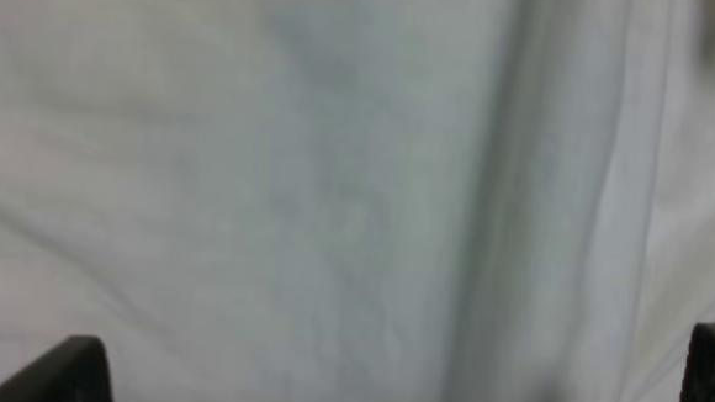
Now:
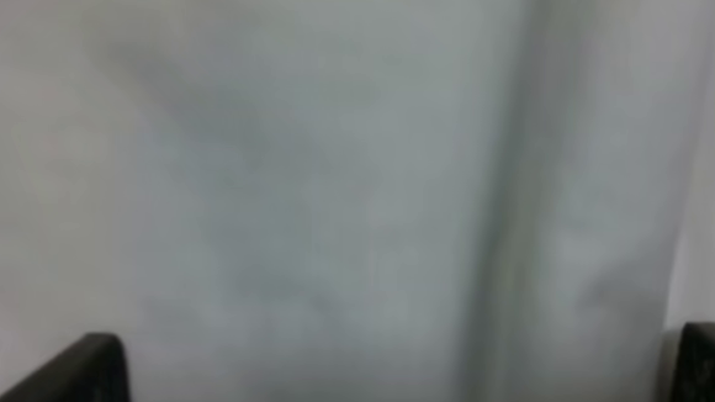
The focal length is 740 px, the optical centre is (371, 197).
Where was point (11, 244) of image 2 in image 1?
[179, 137]
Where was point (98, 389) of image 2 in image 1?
on the gripper
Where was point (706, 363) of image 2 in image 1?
on the gripper
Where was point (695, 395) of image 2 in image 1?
on the gripper
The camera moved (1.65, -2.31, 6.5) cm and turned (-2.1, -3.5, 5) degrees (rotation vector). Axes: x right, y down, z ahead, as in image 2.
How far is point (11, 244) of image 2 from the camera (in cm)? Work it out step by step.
Same point in image 1: (179, 137)
Lens distortion: small
With the camera's turn undone = (179, 137) rotated by (2.1, 3.5, -5) degrees = (220, 126)
Shift in x = 220 - 11 = 209 px
Pixels from centre = 220 - 371 = -151 px
Depth = (focal length × move right - pixels from centre × move ahead) / shift = (740 × 1.65 - (-151) × 6.5) / 209 = (1221 - (-981.5)) / 209 = 2202.5 / 209 = 10.5 cm
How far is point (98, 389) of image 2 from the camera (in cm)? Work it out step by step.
Same point in image 1: it moves with the camera, so can't triangulate
Depth ≈ 10.8 cm
